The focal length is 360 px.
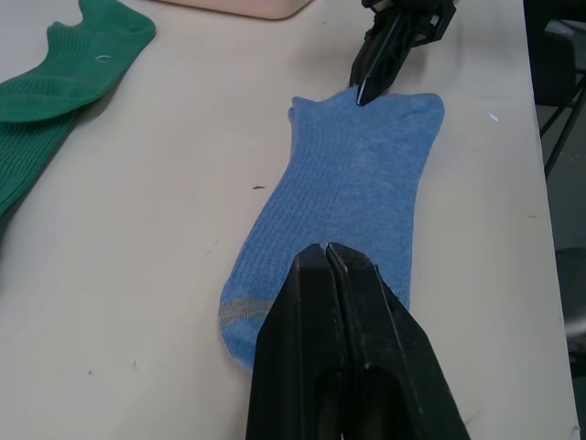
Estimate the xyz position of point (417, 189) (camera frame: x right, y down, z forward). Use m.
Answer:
(0.071, -0.017, 0.204)

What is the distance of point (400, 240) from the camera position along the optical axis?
0.589ft

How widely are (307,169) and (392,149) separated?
0.056 meters

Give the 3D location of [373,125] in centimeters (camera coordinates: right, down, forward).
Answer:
(5.4, -6.3, 24.3)

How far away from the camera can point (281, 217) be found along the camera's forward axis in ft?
0.619

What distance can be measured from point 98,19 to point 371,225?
341mm

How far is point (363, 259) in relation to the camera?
78 millimetres

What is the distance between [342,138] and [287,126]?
0.046m

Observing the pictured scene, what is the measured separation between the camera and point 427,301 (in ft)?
0.538

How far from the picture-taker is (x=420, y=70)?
31.6 cm

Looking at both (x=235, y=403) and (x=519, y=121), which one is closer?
(x=235, y=403)

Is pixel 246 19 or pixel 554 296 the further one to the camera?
pixel 246 19

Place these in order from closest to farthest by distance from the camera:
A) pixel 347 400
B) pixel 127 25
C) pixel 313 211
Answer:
pixel 347 400, pixel 313 211, pixel 127 25

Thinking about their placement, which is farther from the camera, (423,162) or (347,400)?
(423,162)

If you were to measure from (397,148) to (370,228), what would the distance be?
0.229 ft

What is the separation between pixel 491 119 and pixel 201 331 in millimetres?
249

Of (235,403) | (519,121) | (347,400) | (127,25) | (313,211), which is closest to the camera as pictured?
(347,400)

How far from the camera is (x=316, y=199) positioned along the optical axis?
0.198 metres

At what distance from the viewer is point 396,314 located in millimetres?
67

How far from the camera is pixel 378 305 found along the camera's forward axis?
0.066 m

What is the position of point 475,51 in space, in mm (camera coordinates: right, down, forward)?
(176, -160, 343)

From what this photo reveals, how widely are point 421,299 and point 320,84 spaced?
203mm

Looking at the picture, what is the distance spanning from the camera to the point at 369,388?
0.187 feet
